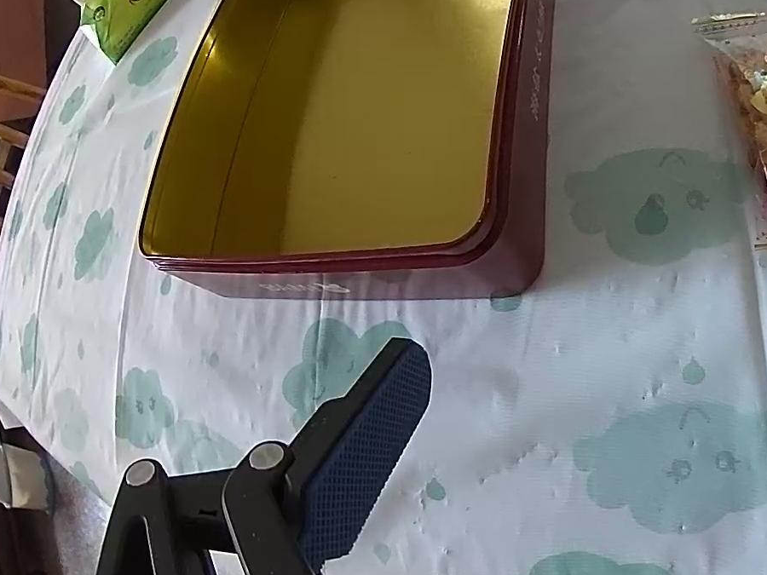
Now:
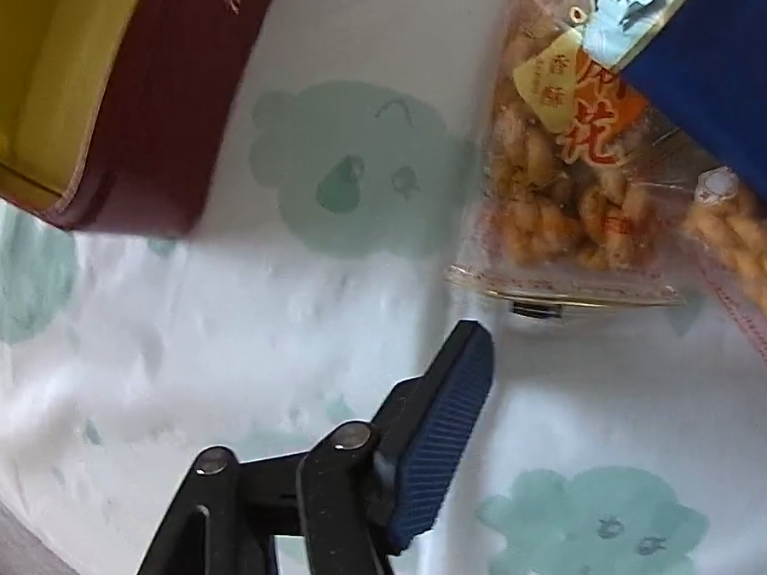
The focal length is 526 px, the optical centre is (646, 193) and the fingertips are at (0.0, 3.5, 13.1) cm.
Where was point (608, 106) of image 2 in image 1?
out of view
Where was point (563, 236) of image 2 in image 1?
out of view
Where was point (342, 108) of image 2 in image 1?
[632, 168]
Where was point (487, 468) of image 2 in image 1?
out of view
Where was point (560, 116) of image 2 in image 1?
out of view
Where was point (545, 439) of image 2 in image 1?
out of view
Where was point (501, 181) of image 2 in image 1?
out of view
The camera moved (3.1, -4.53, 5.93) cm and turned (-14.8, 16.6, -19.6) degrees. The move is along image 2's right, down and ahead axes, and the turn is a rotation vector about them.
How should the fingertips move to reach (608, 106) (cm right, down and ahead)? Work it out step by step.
In image 1: out of view, so can't triangulate
Depth by eye ~ 11.3 cm
Right of the camera = (x - centre x) * depth / focal length = (608 - 646) * 11.3 / 526 = -0.8 cm
Down from the camera = (y - centre y) * depth / focal length = (106 - 193) * 11.3 / 526 = -1.9 cm
From the fingertips = (right, down, depth) - fingertips = (-0.8, -1.9, 11.3) - (0.0, 3.5, 13.1) = (-0.8, -5.4, -1.8) cm
Would the fingertips close on that exact spot? no
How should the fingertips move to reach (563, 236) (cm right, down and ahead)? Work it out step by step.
In image 1: out of view, so can't triangulate
Depth by eye ~ 11.4 cm
Right of the camera = (x - centre x) * depth / focal length = (563 - 646) * 11.4 / 526 = -1.8 cm
Down from the camera = (y - centre y) * depth / focal length = (236 - 193) * 11.4 / 526 = 0.9 cm
From the fingertips = (right, down, depth) - fingertips = (-1.8, 0.9, 11.4) - (0.0, 3.5, 13.1) = (-1.8, -2.6, -1.7) cm
Would the fingertips close on that exact spot? no
